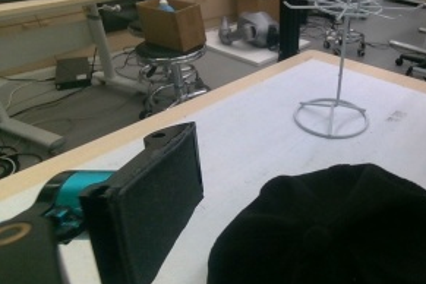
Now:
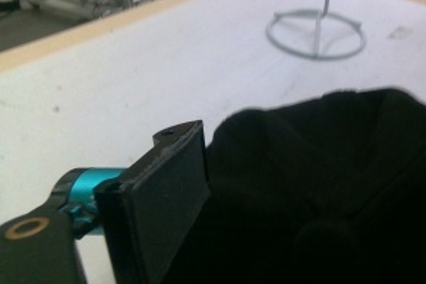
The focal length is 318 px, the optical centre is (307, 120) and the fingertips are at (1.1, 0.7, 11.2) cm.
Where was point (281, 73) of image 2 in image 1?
[304, 149]
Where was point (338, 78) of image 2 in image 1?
[346, 152]
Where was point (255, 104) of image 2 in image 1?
[285, 173]
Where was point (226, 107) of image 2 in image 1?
[265, 174]
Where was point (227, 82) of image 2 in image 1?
[265, 156]
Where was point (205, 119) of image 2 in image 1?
[250, 181]
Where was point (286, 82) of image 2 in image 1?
[307, 156]
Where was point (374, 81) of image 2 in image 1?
[372, 155]
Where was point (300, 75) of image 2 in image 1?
[318, 150]
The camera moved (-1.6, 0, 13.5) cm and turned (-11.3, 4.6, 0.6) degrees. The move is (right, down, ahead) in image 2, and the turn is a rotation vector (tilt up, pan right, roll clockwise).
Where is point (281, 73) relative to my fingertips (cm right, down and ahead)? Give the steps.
In image 1: (304, 149)
Lens distortion: small
Without the rotation = (304, 149) rotated by (11.3, -4.6, -0.6) degrees = (278, 86)
Disparity in y = 86 − 73 = 13 px
Pixels from centre = 86 − 120 = -34 px
Depth = (focal length × move down − pixels from centre × move ahead) / disparity = (318 × 0 − (-34) × 13.5) / 13 = (0 − (-459)) / 13 = 459 / 13 = 35.3 cm
Right of the camera = (x − centre x) × depth / focal length = (281 − 307) × 35.3 / 318 = -2.9 cm
Down from the camera = (y − centre y) × depth / focal length = (73 − 120) × 35.3 / 318 = -5.2 cm
Offset = (right, down, depth) − fingertips = (-2.9, -5.2, 35.3) − (1.1, 0.7, 11.2) = (-4.0, -5.9, 24.1) cm
Would closing now pinch that exact spot? no
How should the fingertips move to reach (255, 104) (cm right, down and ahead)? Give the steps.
In image 1: (285, 173)
Lens distortion: small
Without the rotation = (285, 173) rotated by (11.3, -4.6, -0.6) degrees = (260, 110)
Disparity in y = 110 − 104 = 6 px, too small to triangulate
Depth by eye ≈ 31.4 cm
Right of the camera = (x − centre x) × depth / focal length = (255 − 307) × 31.4 / 318 = -5.1 cm
Down from the camera = (y − centre y) × depth / focal length = (104 − 120) × 31.4 / 318 = -1.6 cm
Offset = (right, down, depth) − fingertips = (-5.1, -1.6, 31.4) − (1.1, 0.7, 11.2) = (-6.2, -2.3, 20.2) cm
Would closing now pinch that exact spot? no
